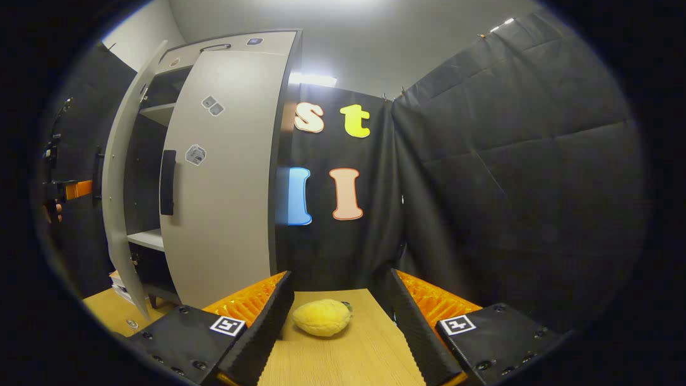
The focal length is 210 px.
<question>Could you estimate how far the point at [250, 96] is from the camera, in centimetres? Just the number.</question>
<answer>38.4</answer>
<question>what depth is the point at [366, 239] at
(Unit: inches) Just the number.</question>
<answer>41.2</answer>
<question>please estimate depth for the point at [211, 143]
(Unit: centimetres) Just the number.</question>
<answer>36.0</answer>
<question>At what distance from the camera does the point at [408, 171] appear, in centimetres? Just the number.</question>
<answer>104.9</answer>
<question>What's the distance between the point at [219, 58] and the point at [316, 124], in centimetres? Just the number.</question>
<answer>74.0</answer>
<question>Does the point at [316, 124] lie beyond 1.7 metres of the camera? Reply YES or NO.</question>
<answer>NO</answer>
